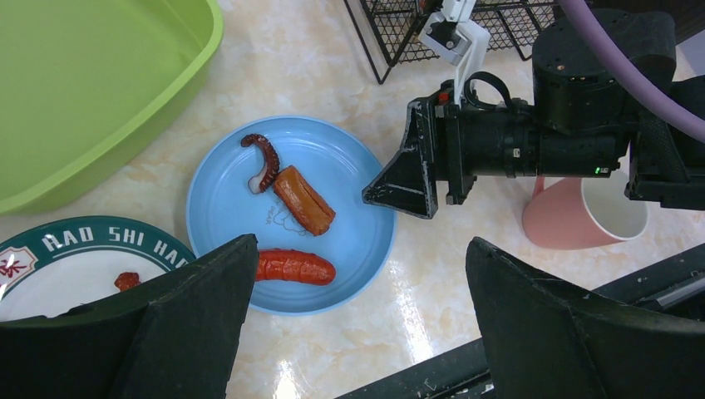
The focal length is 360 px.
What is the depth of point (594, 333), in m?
0.07
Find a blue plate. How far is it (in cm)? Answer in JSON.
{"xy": [229, 212], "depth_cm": 34.7}
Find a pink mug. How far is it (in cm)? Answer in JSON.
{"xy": [581, 215], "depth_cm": 34.4}
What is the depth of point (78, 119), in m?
0.34
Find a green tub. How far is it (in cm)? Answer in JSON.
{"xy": [106, 58], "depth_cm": 36.5}
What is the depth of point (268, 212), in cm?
35.8
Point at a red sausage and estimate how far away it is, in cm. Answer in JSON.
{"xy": [287, 265], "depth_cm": 32.3}
